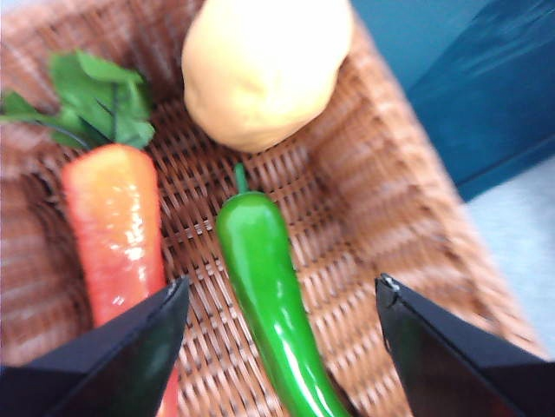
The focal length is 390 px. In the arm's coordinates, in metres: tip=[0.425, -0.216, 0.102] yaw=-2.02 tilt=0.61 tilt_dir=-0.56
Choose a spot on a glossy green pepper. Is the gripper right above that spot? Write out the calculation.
Glossy green pepper: pixel (265, 295)
Spot straight below the gripper: (276, 293)
Gap right in the picture ~ -0.004 m
Gap up in the picture ~ 0.000 m
Picture right, in the arm's axes = (cos(yaw), sin(yaw)) = (cos(-2.02), sin(-2.02)) = (-0.434, -0.901)
Picture up, in the arm's axes = (-sin(yaw), cos(yaw)) = (0.901, -0.434)
Move = gap right * picture right + gap up * picture up = -0.004 * (-0.434, -0.901) + 0.000 * (0.901, -0.434) = (0.002, 0.004) m
Goal = tip + move = (0.425, -0.216) + (0.002, 0.004) = (0.427, -0.212) m
Distance to move = sqrt(0.002**2 + 0.004**2) = 0.004 m
Lined up (within 0.02 m)? 0.004 < 0.02, so yes
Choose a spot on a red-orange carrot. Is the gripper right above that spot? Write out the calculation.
Red-orange carrot: pixel (114, 217)
Spot straight below the gripper: (276, 293)
Gap right in the picture ~ -0.071 m
Gap up in the picture ~ 0.034 m
Picture right, in the arm's axes = (cos(yaw), sin(yaw)) = (cos(-2.02), sin(-2.02)) = (-0.434, -0.901)
Picture up, in the arm's axes = (-sin(yaw), cos(yaw)) = (0.901, -0.434)
Move = gap right * picture right + gap up * picture up = -0.071 * (-0.434, -0.901) + 0.034 * (0.901, -0.434) = (0.061, 0.049) m
Goal = tip + move = (0.425, -0.216) + (0.061, 0.049) = (0.486, -0.167) m
Distance to move = sqrt(0.061**2 + 0.049**2) = 0.078 m
Lined up (within 0.02 m)? 0.078 >= 0.02, so no
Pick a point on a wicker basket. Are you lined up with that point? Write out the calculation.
Wicker basket: pixel (381, 191)
Spot straight below the gripper: (276, 293)
Gap right in the picture ~ 0.051 m
Gap up in the picture ~ 0.048 m
Picture right, in the arm's axes = (cos(yaw), sin(yaw)) = (cos(-2.02), sin(-2.02)) = (-0.434, -0.901)
Picture up, in the arm's axes = (-sin(yaw), cos(yaw)) = (0.901, -0.434)
Move = gap right * picture right + gap up * picture up = 0.051 * (-0.434, -0.901) + 0.048 * (0.901, -0.434) = (0.021, -0.067) m
Goal = tip + move = (0.425, -0.216) + (0.021, -0.067) = (0.446, -0.283) m
Distance to move = sqrt(0.021**2 + (-0.067)**2) = 0.070 m
Lined up (within 0.02 m)? 0.070 >= 0.02, so no
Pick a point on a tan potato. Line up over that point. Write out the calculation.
Tan potato: pixel (259, 65)
Spot straight below the gripper: (276, 293)
Gap right in the picture ~ -0.009 m
Gap up in the picture ~ 0.087 m
Picture right, in the arm's axes = (cos(yaw), sin(yaw)) = (cos(-2.02), sin(-2.02)) = (-0.434, -0.901)
Picture up, in the arm's axes = (-sin(yaw), cos(yaw)) = (0.901, -0.434)
Move = gap right * picture right + gap up * picture up = -0.009 * (-0.434, -0.901) + 0.087 * (0.901, -0.434) = (0.082, -0.030) m
Goal = tip + move = (0.425, -0.216) + (0.082, -0.030) = (0.507, -0.246) m
Distance to move = sqrt(0.082**2 + (-0.030)**2) = 0.087 m
Lined up already (within 0.02 m)? 0.087 >= 0.02, so no
